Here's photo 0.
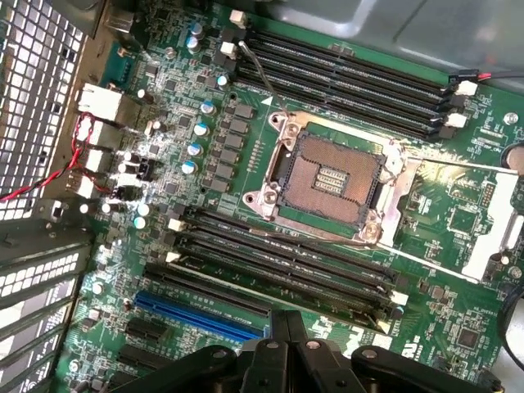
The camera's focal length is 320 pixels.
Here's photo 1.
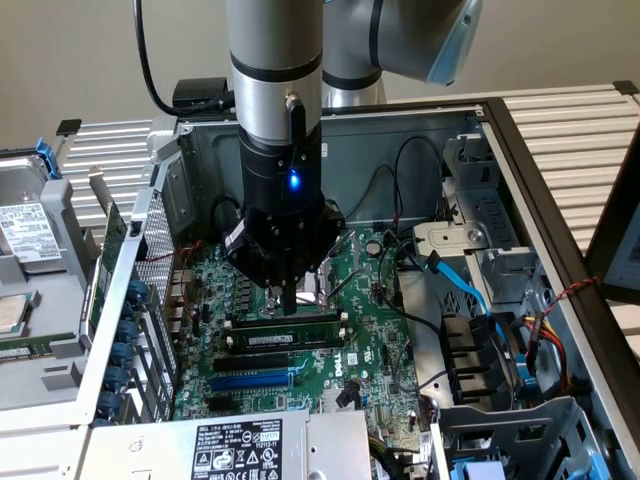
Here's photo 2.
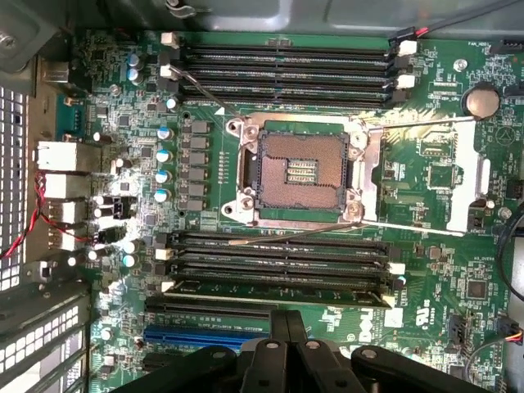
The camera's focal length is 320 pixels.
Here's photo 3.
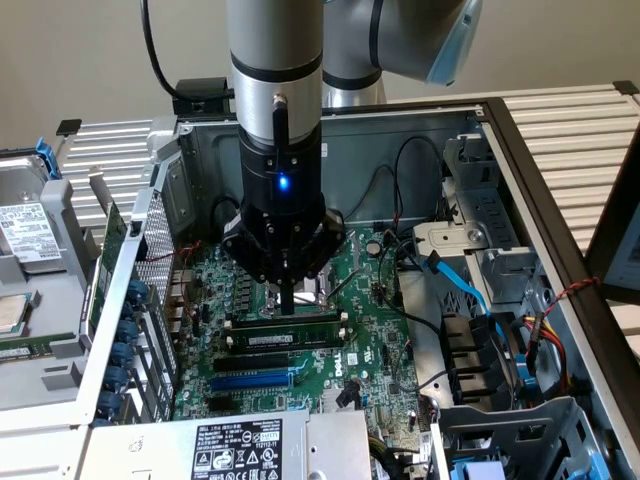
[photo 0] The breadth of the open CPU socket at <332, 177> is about 5.8 cm.
